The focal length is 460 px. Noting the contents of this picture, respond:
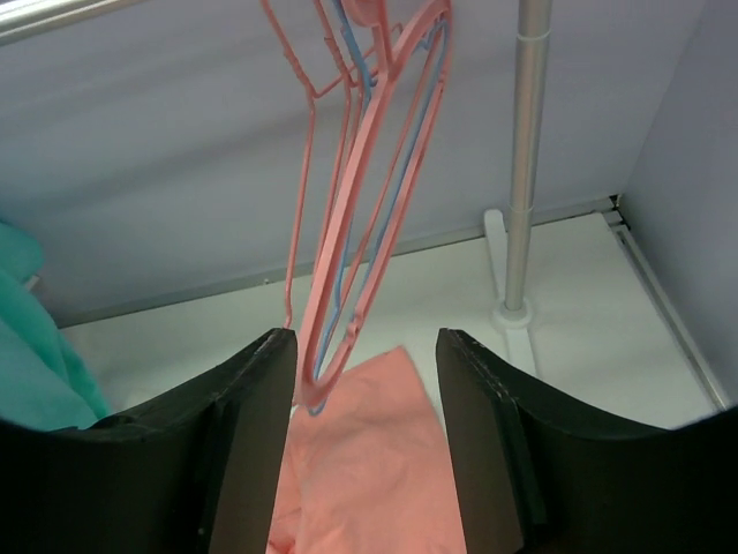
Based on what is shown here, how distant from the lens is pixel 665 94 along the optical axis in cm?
59.1

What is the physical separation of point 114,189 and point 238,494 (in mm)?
617

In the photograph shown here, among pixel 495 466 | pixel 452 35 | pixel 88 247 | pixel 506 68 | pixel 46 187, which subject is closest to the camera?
pixel 495 466

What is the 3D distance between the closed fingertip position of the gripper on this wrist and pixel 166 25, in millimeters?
442

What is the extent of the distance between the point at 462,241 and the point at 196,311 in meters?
0.46

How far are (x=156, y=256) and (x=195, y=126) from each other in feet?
0.87

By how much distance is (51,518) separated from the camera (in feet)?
0.14

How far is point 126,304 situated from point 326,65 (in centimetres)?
56.5

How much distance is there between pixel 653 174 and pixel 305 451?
0.63m

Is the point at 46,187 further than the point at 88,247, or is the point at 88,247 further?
the point at 88,247

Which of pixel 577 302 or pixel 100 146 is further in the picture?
pixel 577 302

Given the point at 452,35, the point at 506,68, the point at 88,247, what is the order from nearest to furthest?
1. the point at 452,35
2. the point at 506,68
3. the point at 88,247

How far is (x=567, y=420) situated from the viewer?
0.07 m

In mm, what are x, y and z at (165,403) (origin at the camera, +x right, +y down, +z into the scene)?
(-37, 24, 85)

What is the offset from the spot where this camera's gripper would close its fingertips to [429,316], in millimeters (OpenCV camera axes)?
(97, 42, 534)

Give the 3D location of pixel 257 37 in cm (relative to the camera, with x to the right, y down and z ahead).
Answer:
(-11.0, -24.4, 46.4)

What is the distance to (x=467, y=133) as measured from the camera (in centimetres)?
60.5

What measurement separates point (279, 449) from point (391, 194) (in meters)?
0.58

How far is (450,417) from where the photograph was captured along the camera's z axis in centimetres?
13.0

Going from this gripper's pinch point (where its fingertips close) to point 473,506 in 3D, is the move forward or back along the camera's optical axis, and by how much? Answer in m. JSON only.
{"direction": "back", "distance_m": 0.046}

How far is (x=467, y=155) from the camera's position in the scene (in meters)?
0.64

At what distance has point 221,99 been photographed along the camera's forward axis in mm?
515

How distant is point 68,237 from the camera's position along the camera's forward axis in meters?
0.66

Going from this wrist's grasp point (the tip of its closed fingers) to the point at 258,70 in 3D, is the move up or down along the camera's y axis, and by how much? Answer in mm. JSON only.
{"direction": "up", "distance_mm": 243}

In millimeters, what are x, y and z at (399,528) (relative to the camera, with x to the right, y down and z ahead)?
(41, 302, 539)

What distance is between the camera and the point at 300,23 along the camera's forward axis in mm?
458

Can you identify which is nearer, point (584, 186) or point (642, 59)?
point (642, 59)
